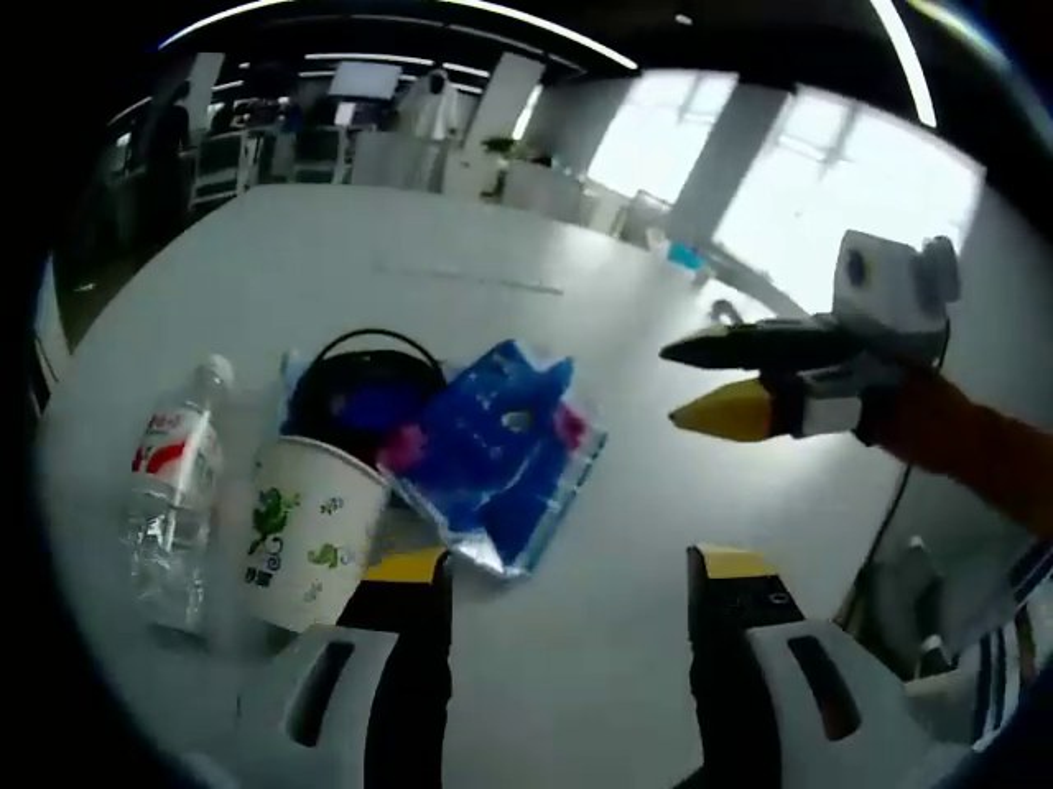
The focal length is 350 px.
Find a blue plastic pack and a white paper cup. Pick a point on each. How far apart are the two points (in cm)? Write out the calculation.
Blue plastic pack: at (496, 461), depth ≈ 19.1 cm
White paper cup: at (320, 502), depth ≈ 11.6 cm
Offset across the image ≈ 6.5 cm
Depth offset = 19.1 - 11.6 = 7.5 cm
Distance = √(offset across the image² + depth offset²) = √(6.5² + 7.5²) = 9.9 cm
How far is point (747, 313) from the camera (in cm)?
117.4
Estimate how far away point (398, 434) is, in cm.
18.3
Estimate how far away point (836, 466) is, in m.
0.50
